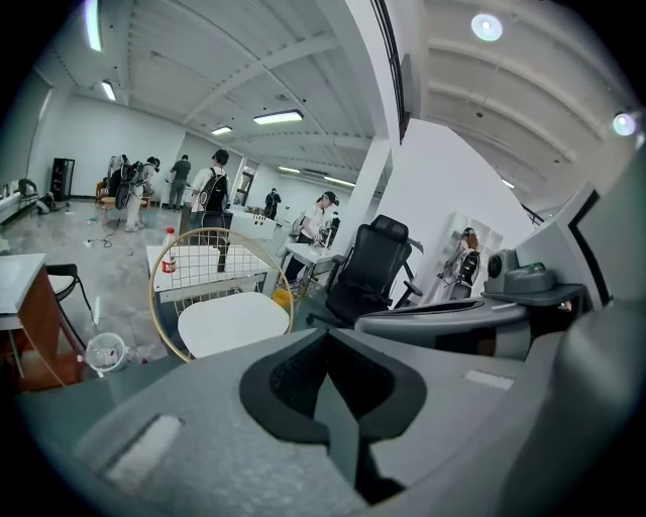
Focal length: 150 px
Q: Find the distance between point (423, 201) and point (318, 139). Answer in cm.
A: Roughly 245 centimeters
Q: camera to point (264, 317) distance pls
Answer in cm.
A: Roughly 56 centimeters
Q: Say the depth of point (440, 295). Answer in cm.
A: Roughly 151 centimeters
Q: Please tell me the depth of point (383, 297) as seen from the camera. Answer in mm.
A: Roughly 1183 millimeters
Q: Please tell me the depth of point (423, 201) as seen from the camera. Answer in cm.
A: Roughly 240 centimeters
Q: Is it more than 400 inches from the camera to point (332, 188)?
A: No
